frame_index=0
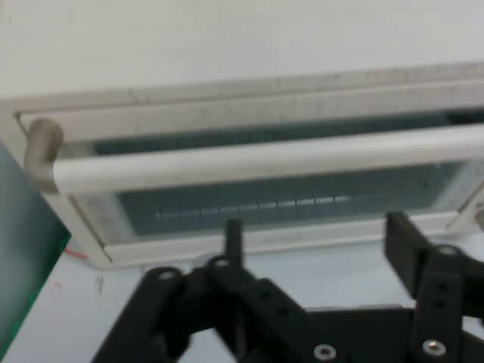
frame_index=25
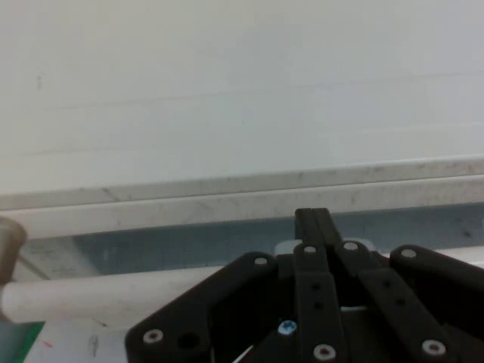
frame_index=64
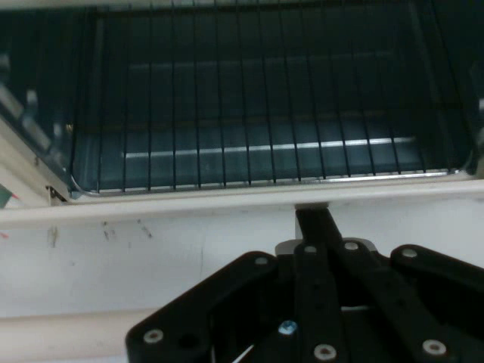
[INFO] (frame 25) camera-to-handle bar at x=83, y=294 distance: 0.212 m
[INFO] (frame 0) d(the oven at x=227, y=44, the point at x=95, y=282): 0.362 m
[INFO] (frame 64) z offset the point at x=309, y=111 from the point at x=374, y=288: 0.372 m
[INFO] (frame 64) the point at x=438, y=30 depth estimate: 0.494 m
